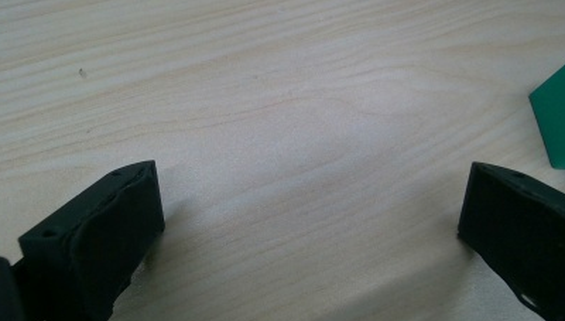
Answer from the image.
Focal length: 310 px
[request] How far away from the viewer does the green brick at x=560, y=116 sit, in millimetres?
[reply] 103 millimetres
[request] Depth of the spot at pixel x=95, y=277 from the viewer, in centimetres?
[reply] 5.9 centimetres
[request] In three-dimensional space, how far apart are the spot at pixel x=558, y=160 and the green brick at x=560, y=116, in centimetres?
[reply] 1.5 centimetres
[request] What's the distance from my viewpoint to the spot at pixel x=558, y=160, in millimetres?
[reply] 102 millimetres
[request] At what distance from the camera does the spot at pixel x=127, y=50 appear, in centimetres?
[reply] 13.0 centimetres
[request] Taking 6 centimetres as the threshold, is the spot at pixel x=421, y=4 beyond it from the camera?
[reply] Yes
